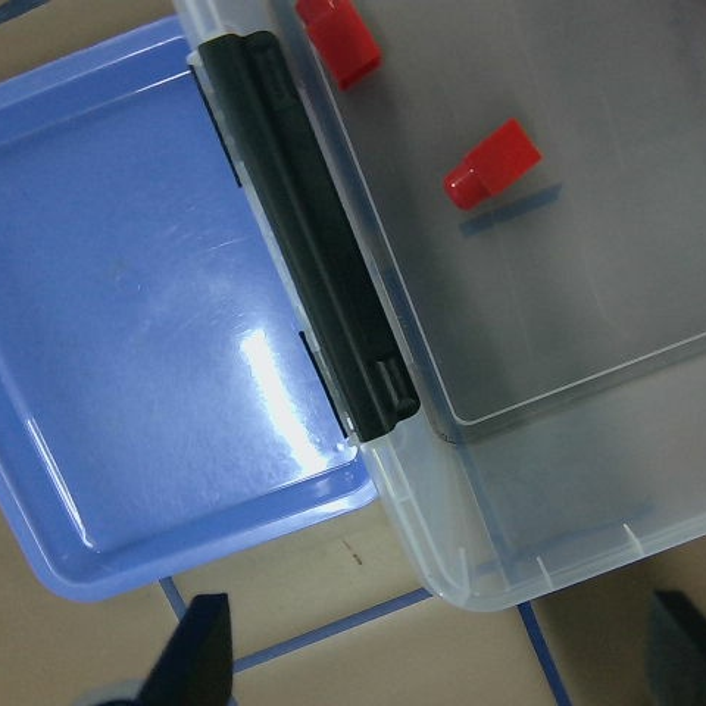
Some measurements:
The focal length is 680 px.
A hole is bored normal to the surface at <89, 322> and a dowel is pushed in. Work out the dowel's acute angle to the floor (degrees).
90

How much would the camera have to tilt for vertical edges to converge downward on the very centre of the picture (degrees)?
10

